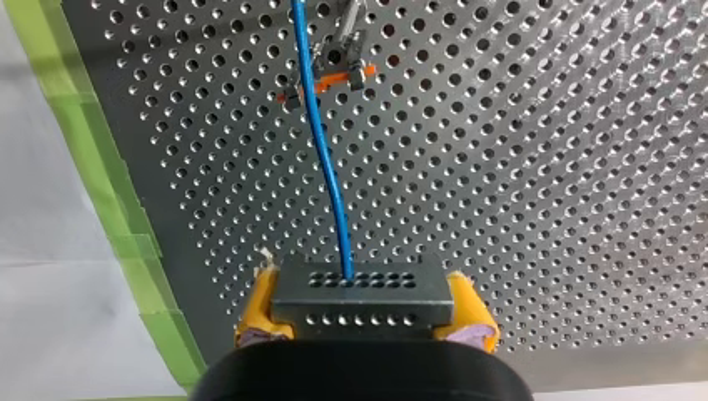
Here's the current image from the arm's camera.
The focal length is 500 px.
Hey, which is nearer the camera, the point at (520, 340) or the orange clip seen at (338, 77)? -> orange clip seen at (338, 77)
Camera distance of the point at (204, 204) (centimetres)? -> 42.0
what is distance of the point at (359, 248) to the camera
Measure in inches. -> 17.1
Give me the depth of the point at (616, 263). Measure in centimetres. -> 42.8
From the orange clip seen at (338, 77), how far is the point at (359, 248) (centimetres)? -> 25.6
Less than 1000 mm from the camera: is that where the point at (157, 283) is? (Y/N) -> Y
